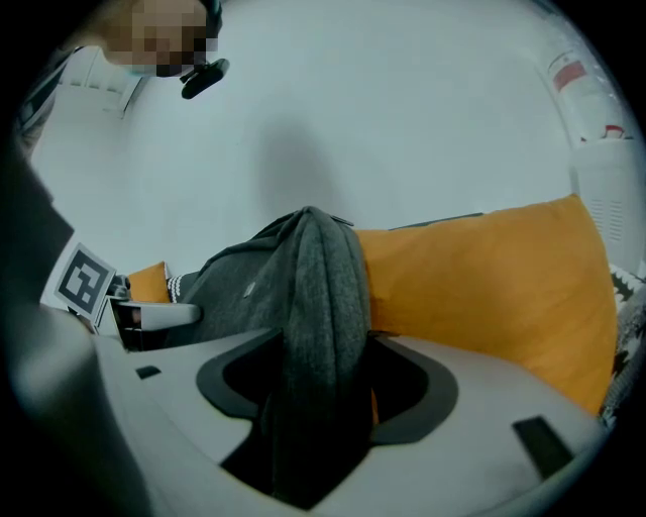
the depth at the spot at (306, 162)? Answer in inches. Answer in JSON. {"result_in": 13.6}
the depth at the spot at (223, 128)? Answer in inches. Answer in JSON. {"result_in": 14.5}
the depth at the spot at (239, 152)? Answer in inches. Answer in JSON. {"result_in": 14.9}
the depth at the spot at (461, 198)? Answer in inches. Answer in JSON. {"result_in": 11.0}
